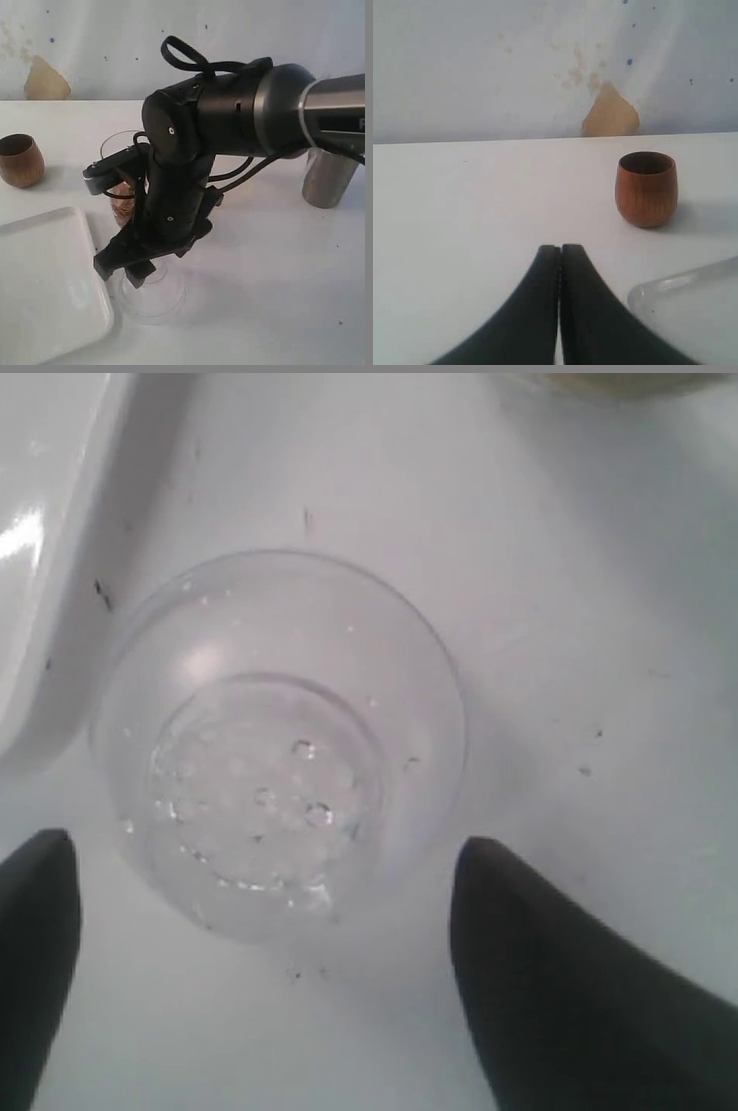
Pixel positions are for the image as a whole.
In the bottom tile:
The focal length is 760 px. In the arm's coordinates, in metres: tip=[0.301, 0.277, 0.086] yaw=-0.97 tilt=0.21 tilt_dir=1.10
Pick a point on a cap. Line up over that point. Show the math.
Cap: at (282, 744)
Where the gripper would land: (286, 803)
Error right in the picture: about -0.001 m
Error up in the picture: about 0.016 m
Picture right, in the arm's axes = (cos(yaw), sin(yaw)) = (cos(-0.97), sin(-0.97)) = (0.565, -0.825)
Picture up, in the arm's axes = (-sin(yaw), cos(yaw)) = (0.825, 0.565)
Move = error right * picture right + error up * picture up = -0.001 * (0.565, -0.825) + 0.016 * (0.825, 0.565) = (0.013, 0.010) m
Goal = tip + move = (0.301, 0.277) + (0.013, 0.010) = (0.314, 0.287) m
Length of the move = sqrt(0.013^2 + 0.010^2) = 0.016 m
Lined up already (within 0.02 m)? 0.016 < 0.02, so yes
